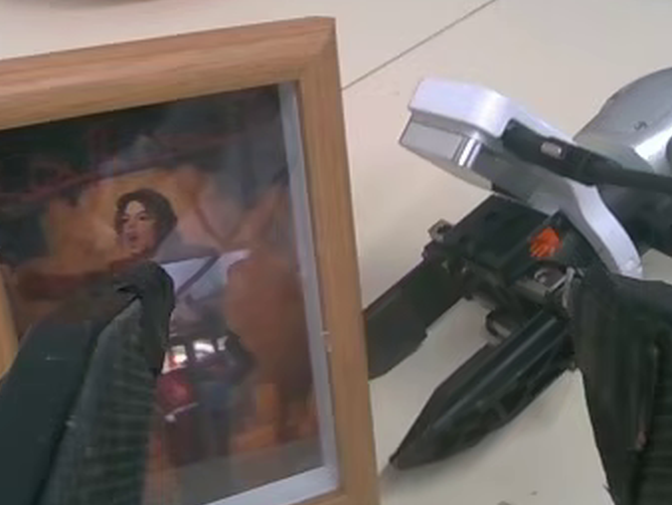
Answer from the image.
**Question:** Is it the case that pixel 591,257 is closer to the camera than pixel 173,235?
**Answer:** nope

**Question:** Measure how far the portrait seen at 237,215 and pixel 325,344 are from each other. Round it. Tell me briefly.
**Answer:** About 5cm, straight-line.

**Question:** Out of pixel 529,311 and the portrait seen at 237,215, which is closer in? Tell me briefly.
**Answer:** The portrait seen at 237,215 is closer to the camera.

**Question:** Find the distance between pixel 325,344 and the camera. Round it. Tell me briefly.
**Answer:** 24cm.

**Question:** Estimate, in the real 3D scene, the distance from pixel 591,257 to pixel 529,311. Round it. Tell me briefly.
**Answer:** That's roughly 3cm.

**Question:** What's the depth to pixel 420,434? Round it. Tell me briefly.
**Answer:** The depth is 26cm.

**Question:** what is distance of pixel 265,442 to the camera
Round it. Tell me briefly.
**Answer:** 25cm or so.

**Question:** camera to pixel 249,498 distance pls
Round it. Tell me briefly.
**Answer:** It's roughly 25cm from the lens.

